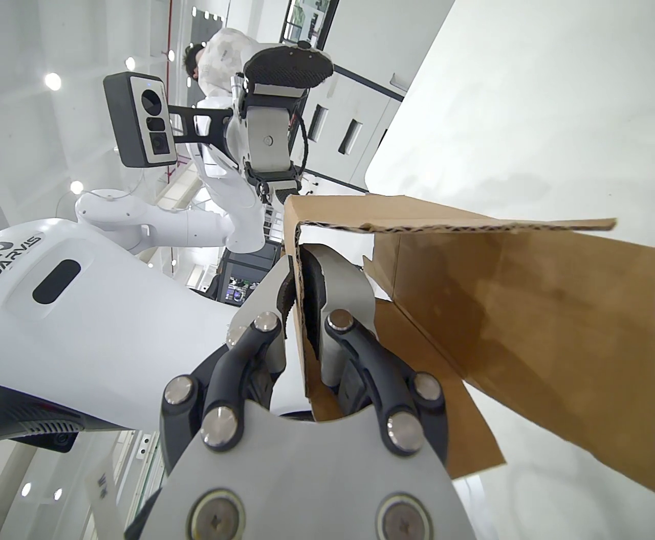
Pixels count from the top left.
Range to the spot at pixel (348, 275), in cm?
around 10.0 centimeters

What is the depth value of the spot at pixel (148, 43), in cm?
around 483.8 centimeters

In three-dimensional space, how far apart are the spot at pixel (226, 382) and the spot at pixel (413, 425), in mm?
around 50 millimeters

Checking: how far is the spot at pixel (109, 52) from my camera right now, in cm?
around 404.2 centimeters

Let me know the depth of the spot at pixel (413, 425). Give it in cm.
around 5.7 centimeters

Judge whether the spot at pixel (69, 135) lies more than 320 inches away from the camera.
no

